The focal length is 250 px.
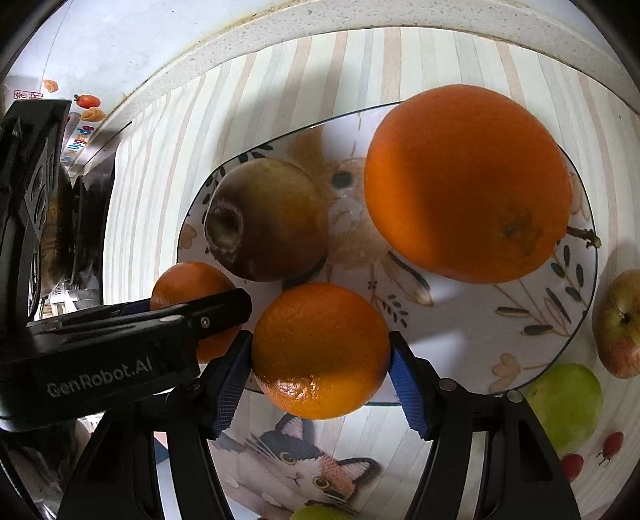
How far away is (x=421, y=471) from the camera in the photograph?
128 mm

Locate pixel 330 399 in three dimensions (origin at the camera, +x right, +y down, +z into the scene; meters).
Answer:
(0.005, 0.050, 0.088)

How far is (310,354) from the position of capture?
3.44 inches

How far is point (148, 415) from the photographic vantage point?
2.16 inches

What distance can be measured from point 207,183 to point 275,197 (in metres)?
0.093

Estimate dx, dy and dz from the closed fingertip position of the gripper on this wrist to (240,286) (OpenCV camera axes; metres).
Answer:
(-0.057, -0.026, 0.042)

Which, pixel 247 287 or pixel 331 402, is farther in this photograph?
pixel 247 287

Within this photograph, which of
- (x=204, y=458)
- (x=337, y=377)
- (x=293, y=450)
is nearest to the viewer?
(x=204, y=458)

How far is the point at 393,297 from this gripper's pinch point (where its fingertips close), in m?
0.046

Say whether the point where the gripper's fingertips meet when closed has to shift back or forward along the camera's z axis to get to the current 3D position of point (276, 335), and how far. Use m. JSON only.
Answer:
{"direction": "back", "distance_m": 0.036}

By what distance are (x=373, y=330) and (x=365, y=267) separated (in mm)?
51

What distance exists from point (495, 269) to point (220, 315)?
0.361ft

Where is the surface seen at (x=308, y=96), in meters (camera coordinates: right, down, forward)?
(-0.008, -0.135, 0.156)

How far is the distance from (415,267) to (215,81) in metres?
0.282

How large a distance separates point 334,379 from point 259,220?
6.9cm

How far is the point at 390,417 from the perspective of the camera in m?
0.139

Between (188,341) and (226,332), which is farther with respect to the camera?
(226,332)

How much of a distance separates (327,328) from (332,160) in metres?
0.099

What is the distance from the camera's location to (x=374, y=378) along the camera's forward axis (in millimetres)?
91

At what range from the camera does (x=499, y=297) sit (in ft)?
0.349

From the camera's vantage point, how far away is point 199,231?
17.2cm

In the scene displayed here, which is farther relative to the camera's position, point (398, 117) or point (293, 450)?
point (293, 450)

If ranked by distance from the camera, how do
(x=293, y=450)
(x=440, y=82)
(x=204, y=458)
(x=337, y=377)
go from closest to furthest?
(x=204, y=458)
(x=337, y=377)
(x=440, y=82)
(x=293, y=450)

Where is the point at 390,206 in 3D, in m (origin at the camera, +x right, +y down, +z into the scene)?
(0.023, -0.021, 0.076)

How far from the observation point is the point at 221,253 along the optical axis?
10.9 cm

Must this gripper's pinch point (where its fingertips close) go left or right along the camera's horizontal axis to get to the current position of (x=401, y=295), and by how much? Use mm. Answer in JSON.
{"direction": "right", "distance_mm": 44}

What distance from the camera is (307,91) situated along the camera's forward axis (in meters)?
0.156
